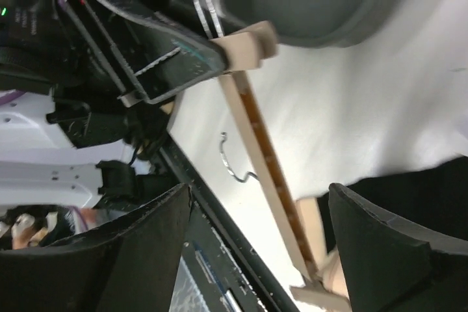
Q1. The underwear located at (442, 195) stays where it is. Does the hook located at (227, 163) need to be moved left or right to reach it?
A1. right

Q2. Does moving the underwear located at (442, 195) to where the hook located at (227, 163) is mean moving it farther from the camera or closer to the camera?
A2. farther

